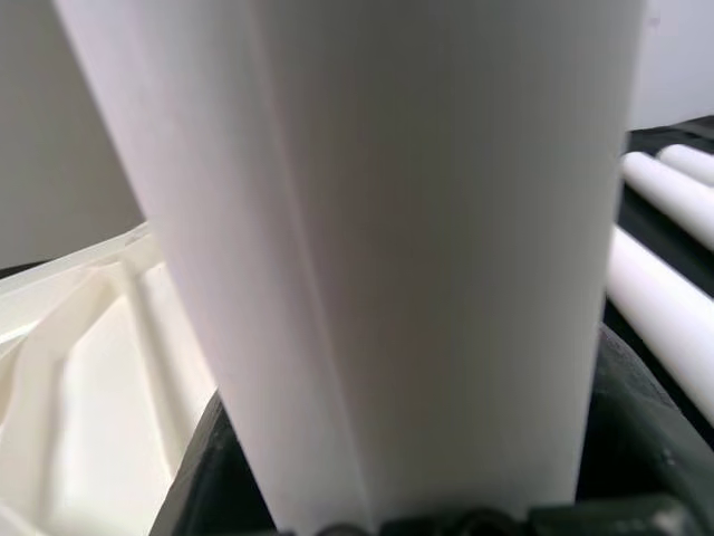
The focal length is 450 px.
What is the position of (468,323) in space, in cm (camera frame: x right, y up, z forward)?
(1.3, -0.7, 5.3)

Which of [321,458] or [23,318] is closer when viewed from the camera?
[321,458]

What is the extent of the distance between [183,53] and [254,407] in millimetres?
43

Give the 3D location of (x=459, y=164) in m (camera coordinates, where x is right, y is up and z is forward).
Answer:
(0.010, 0.010, 0.045)

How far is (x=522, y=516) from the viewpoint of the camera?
0.066m

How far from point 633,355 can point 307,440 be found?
51 millimetres

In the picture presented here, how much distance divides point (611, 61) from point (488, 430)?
4.6cm

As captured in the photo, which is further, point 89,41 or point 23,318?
point 23,318

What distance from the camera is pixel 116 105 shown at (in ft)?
0.149

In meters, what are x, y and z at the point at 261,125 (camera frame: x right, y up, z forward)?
(-0.009, 0.013, 0.043)

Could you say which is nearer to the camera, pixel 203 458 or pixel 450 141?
pixel 450 141

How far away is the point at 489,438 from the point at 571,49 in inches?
1.87

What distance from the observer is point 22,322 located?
10.65 inches

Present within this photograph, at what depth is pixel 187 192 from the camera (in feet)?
0.156

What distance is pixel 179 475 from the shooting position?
0.064 metres

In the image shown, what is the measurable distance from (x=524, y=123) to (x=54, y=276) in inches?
14.04

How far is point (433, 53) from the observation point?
4.1 centimetres

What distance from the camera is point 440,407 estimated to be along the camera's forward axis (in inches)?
2.25

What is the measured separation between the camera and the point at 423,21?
40mm

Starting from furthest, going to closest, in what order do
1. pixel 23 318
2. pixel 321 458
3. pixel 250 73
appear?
pixel 23 318
pixel 321 458
pixel 250 73

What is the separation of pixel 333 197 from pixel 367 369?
0.072ft

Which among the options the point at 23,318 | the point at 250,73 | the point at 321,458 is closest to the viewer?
the point at 250,73

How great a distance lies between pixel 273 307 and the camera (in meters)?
0.052
